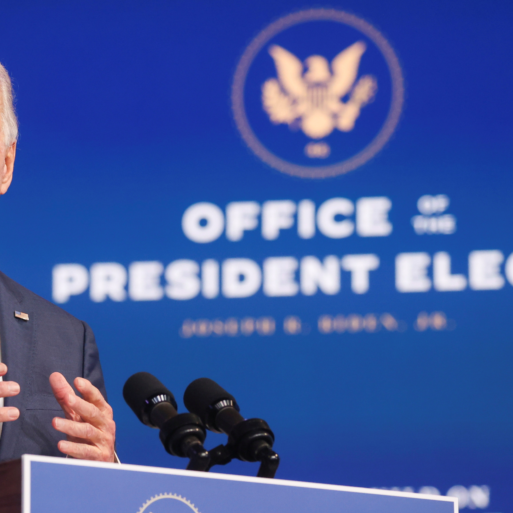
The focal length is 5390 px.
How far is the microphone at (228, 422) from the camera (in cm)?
633.4
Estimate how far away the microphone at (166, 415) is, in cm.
632.6
